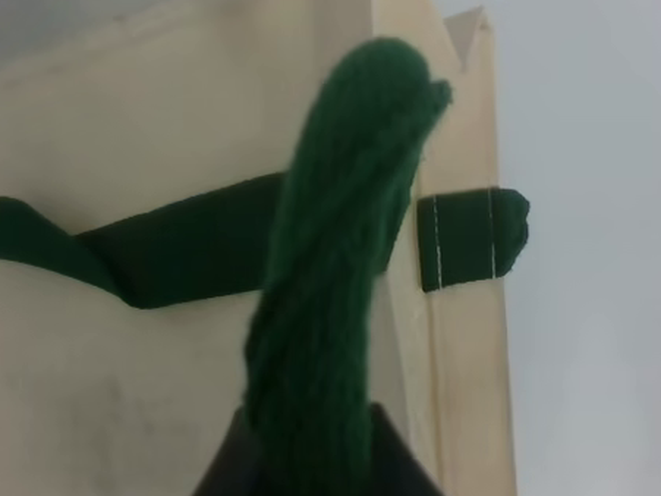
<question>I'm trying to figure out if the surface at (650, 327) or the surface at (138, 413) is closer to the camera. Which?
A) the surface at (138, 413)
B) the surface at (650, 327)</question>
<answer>A)</answer>
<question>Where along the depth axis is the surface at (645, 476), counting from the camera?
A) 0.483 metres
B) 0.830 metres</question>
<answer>A)</answer>
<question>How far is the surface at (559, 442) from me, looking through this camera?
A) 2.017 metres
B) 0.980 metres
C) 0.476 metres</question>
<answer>C)</answer>
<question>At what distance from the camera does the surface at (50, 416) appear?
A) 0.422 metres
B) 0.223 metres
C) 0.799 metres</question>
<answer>A)</answer>
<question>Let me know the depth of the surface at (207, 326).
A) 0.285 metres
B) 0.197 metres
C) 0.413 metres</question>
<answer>C)</answer>
